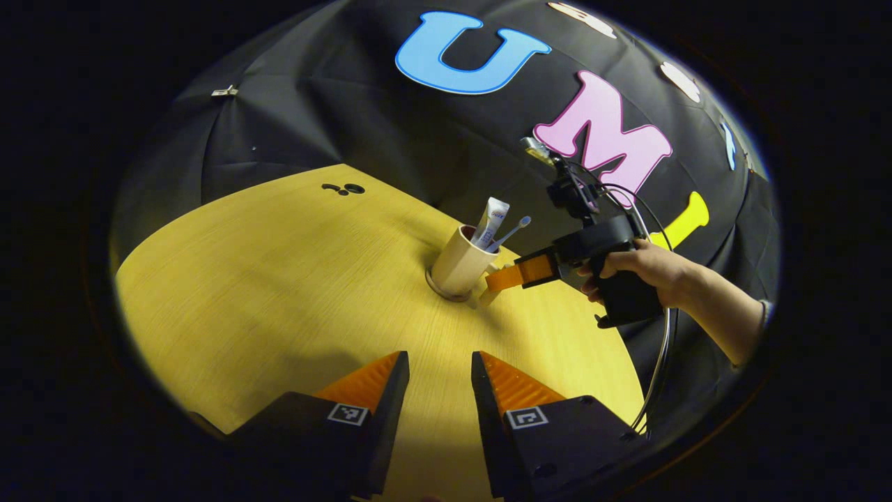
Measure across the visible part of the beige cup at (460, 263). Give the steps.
Actual span ≈ 7.5 cm
Edge pixels: (443, 249), (479, 278)
Span in the image = √((479 − 443)² + (278 − 249)²) = 46 px
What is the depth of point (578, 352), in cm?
39.0
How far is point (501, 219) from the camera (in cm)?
31.9
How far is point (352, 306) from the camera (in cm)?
25.3
